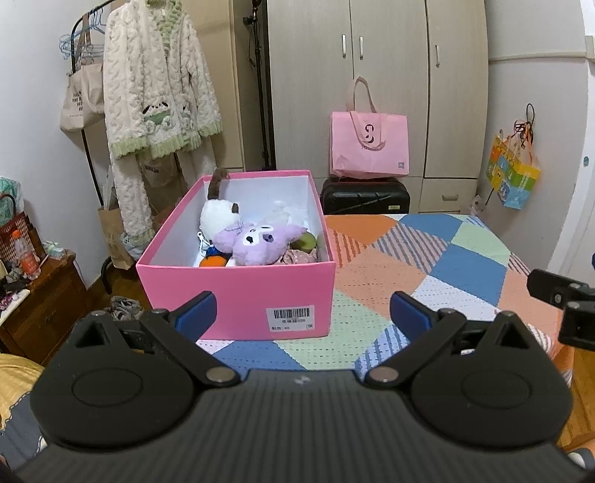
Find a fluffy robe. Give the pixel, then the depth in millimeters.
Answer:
(156, 97), 782 millimeters

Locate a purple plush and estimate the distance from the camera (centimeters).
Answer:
(260,243), 33.2 centimeters

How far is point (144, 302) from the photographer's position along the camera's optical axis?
1.22 meters

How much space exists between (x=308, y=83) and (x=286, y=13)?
0.33 meters

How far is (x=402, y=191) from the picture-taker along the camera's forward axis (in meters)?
1.05

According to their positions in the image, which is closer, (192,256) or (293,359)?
(293,359)

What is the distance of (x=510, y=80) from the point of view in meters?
0.83

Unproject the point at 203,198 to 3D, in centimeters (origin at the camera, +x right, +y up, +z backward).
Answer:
(-17.9, 5.8, -49.3)

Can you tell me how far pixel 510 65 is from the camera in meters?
0.80

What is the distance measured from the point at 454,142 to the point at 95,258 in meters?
1.93

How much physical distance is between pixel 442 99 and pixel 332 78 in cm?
51.3

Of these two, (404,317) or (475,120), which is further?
(475,120)

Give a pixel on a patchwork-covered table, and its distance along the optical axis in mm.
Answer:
(428, 268), 409 mm

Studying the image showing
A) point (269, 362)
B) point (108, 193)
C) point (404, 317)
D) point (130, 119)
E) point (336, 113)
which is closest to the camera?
point (404, 317)

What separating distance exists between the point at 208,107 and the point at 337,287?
986 mm

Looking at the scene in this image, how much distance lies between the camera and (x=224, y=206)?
1.463ft

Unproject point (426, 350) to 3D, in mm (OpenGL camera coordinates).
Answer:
(36, -34, -68)

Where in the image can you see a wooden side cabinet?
[41, 297]

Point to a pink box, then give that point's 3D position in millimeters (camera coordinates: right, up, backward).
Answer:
(238, 290), at (-60, -59, -259)

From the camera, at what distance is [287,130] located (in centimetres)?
112.8

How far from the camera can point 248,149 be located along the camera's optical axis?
1.33 m

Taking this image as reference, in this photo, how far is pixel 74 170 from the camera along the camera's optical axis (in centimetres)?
102.1
